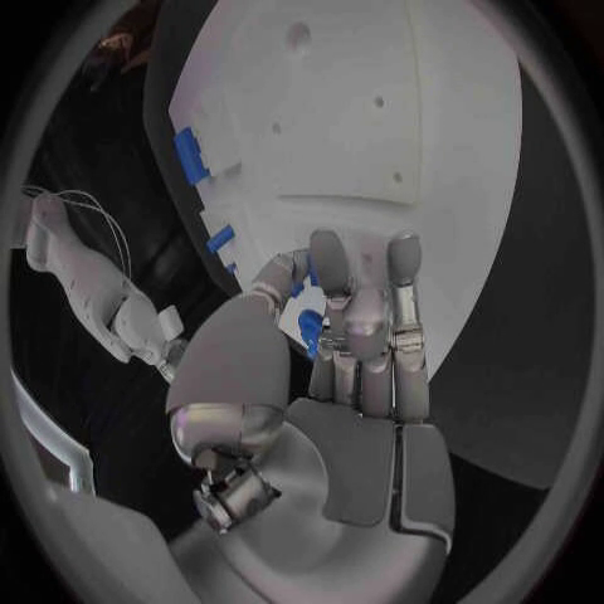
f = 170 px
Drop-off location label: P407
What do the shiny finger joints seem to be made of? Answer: Silvery metal
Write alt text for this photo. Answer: A grey robotic hand in front of a white panel with blue pieces, seen through a round, dark-edged view.
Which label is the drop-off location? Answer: The drop-off location is labelled P407.
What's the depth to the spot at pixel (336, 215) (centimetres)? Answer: 11.6 cm
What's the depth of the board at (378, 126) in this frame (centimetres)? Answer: 6.2 cm
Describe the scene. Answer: A grey robotic hand with metal joints reaches toward a large white surface with several blue pieces along its left side. Another pale robotic arm with thin cables is visible on the left. The view is round, with dark edges and a dark background.
